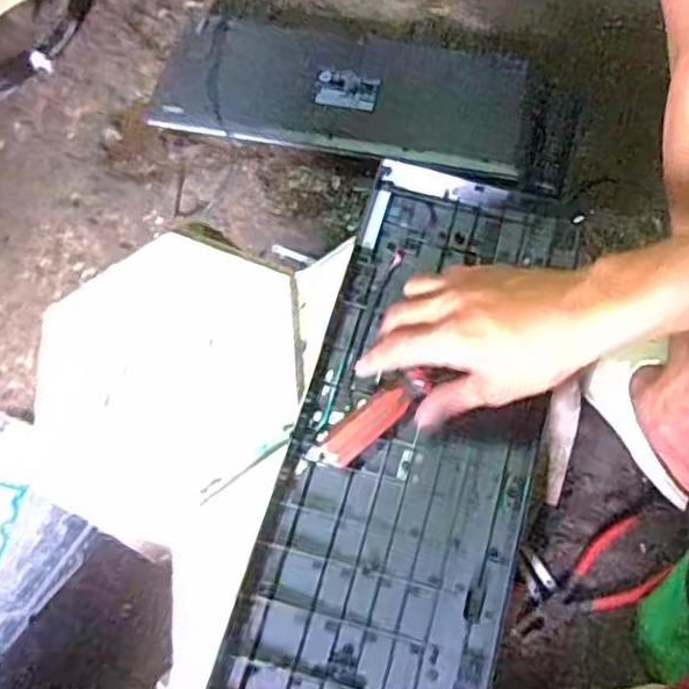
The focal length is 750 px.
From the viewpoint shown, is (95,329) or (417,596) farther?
(95,329)

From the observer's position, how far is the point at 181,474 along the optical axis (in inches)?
21.93

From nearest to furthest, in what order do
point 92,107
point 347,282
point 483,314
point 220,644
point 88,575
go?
point 483,314
point 220,644
point 347,282
point 88,575
point 92,107

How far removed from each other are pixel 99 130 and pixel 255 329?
503 mm

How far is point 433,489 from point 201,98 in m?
0.58

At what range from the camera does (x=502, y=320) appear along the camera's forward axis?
1.447 feet

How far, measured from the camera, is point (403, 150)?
83.2cm

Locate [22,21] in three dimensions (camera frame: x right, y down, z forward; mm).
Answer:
(-396, -411, 987)

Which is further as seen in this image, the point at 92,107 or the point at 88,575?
the point at 92,107

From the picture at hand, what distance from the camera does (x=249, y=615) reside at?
507 millimetres

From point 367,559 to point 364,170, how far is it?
51.1 centimetres

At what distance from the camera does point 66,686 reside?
29.61 inches

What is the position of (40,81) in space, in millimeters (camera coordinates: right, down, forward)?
(-366, -327, 966)

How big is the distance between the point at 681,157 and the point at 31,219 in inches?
28.91

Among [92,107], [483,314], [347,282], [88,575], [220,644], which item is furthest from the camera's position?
[92,107]

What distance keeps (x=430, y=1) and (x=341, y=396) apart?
64.1 cm

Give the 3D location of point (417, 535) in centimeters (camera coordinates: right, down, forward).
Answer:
(5.3, 12.7, 51.4)

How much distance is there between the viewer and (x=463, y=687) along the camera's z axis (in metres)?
0.48

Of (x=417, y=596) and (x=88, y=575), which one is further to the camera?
(x=88, y=575)

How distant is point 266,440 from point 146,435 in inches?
3.40

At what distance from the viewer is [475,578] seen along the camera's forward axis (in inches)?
19.65

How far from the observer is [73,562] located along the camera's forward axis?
787 millimetres

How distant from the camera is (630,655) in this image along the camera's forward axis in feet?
2.20
